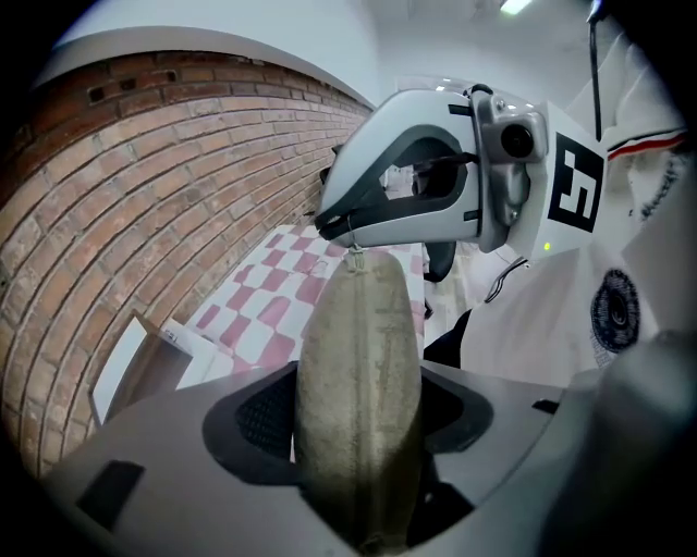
Between pixel (315, 189) and pixel (443, 211), the more distant from the lens is pixel (315, 189).
The depth of pixel (263, 231) is 24in.
Seen from the camera, pixel (331, 287) lies at a depth of 4in.
From the viewpoint of this photo, pixel (454, 220) is 3in away.
The depth of pixel (343, 380) is 3in.
The z-distance from the camera to pixel (323, 363) is 3in.
